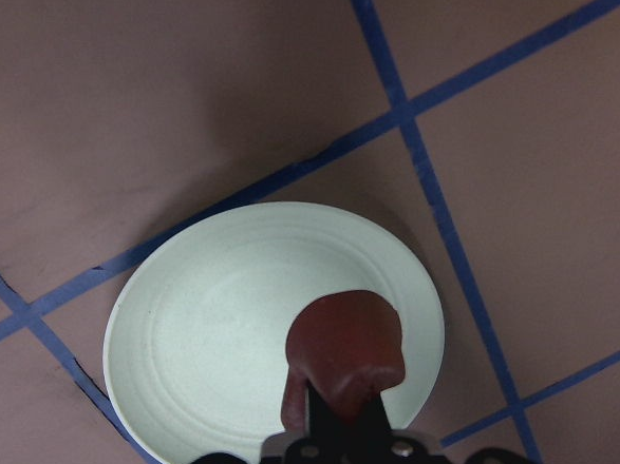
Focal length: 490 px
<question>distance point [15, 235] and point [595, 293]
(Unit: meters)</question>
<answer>Measured point to point, point [15, 235] and point [595, 293] are 0.375m apart.</answer>
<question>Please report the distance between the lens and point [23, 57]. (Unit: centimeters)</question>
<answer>In camera coordinates, point [23, 57] has a depth of 24.4cm.</answer>
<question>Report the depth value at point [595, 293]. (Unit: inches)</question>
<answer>From the viewpoint of this photo, point [595, 293] is 13.5in away.</answer>
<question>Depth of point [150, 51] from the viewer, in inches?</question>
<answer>The depth of point [150, 51] is 9.9in.</answer>
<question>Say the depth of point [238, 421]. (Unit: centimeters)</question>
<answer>The depth of point [238, 421] is 33.6cm.</answer>
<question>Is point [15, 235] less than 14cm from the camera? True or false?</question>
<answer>False</answer>
